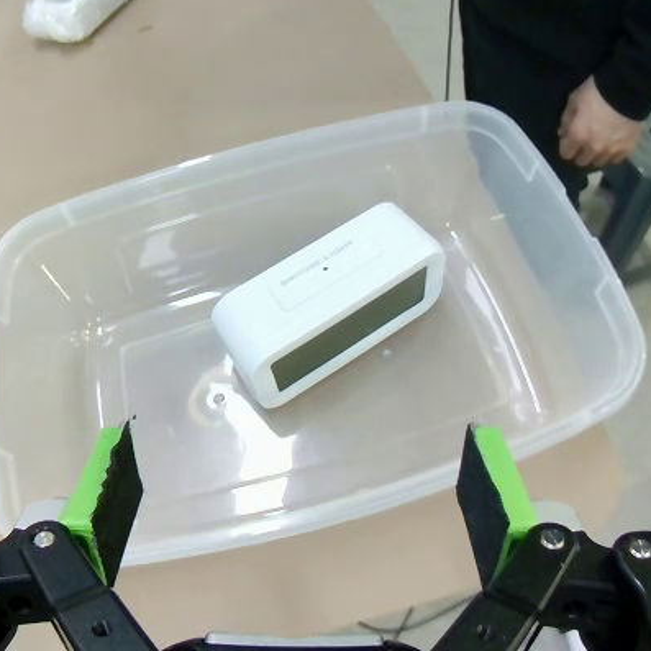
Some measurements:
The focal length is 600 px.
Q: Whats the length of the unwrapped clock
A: 13.2 centimeters
